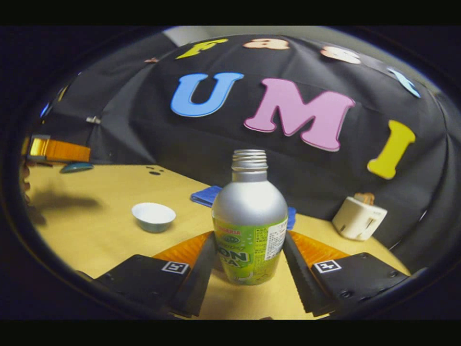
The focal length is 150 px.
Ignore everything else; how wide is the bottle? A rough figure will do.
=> 63 mm
